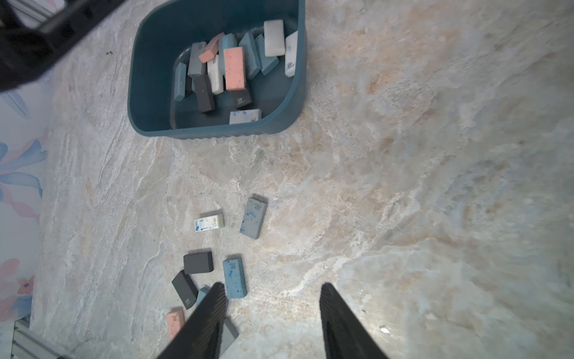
Input: Closer to the gripper's fingertips: the blue eraser at <270, 62> or the grey eraser at <256, 207>?
Output: The grey eraser.
Input: If we want the gripper closer to the white-sleeved eraser at <291, 39>, do we nudge it right or left?
Output: Right.
Input: Taking the white-sleeved eraser at <291, 39> as the starting point, is the grey eraser at <256, 207> up or down in the frame?
Output: Down.
Input: If the gripper travels 0.3 meters the way it's pointing, do its fingertips pass the point level with the white-sleeved eraser at <291, 39>? Answer yes or no.
Output: Yes.
